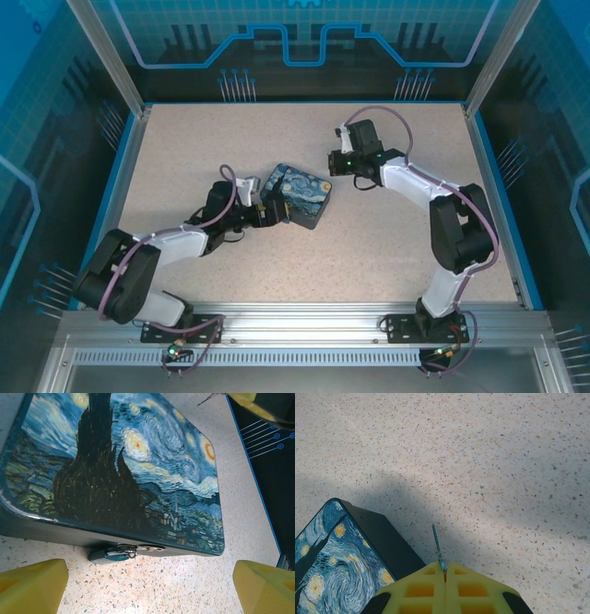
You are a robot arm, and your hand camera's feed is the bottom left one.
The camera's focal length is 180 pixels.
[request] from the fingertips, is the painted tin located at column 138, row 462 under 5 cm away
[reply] no
